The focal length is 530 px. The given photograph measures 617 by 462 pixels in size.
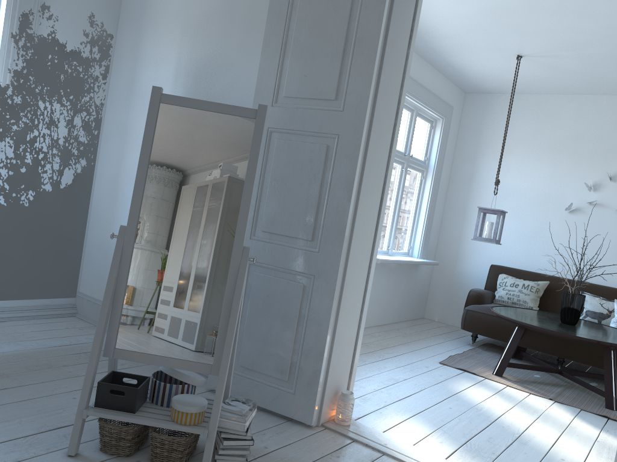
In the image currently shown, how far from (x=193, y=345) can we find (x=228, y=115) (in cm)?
97

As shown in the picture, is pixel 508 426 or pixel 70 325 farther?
pixel 70 325

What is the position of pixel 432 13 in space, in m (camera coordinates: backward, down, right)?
(-4.29, -1.83, 1.00)

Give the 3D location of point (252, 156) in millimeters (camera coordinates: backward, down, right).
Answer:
(-2220, -353, -234)

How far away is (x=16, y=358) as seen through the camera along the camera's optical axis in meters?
2.98

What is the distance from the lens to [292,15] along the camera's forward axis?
2.80 m

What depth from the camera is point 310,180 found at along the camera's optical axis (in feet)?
8.94

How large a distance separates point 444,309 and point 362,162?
427cm

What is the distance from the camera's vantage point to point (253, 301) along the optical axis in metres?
2.86

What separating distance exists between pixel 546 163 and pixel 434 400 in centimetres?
359

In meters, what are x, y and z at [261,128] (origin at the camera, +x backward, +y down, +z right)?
(-2.22, -0.47, -0.20)

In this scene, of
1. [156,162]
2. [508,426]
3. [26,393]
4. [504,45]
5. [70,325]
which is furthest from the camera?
[504,45]

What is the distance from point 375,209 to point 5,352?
7.37 ft

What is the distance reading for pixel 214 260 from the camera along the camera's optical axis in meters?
2.21

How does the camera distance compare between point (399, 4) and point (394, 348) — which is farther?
point (394, 348)

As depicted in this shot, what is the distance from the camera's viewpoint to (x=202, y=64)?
3420 mm

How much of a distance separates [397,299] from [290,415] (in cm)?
339

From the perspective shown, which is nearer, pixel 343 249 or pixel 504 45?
pixel 343 249

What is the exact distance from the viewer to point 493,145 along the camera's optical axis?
20.6ft

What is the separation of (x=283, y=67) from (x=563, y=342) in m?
3.67

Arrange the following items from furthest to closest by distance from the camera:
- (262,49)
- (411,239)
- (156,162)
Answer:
(411,239), (262,49), (156,162)

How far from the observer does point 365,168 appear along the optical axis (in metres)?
2.69

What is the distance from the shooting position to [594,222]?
5632 millimetres
